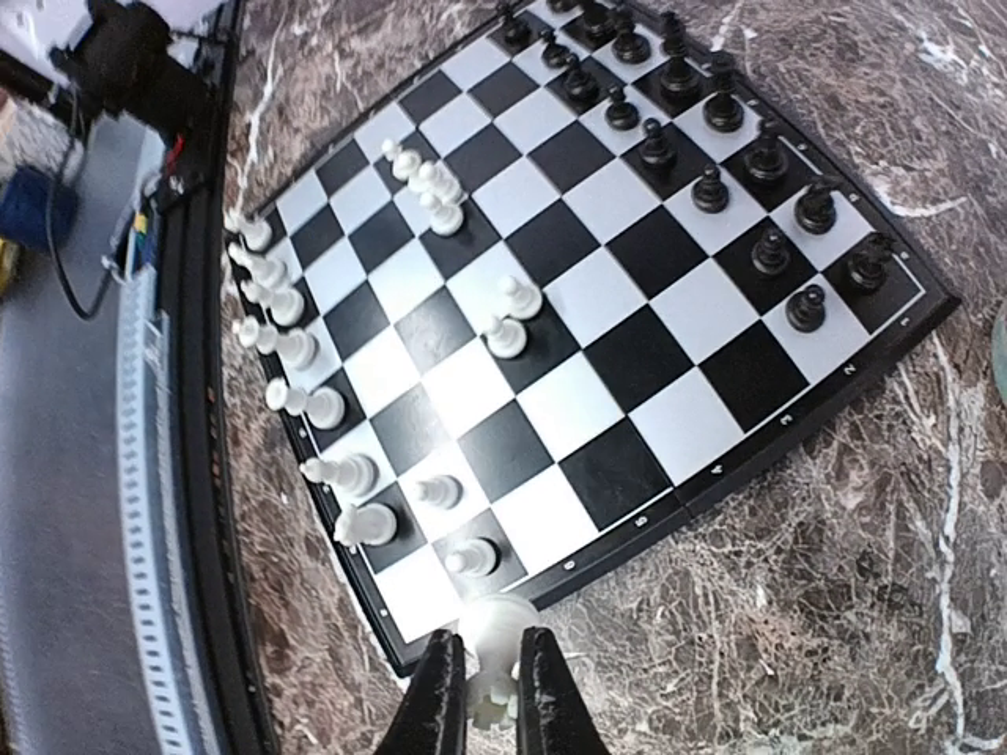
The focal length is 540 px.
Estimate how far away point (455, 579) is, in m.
0.209
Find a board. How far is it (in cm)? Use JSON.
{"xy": [666, 381], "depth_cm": 19.4}
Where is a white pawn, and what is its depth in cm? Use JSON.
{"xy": [505, 334], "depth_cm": 20.9}
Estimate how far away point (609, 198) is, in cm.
21.8
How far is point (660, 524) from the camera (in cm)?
18.4
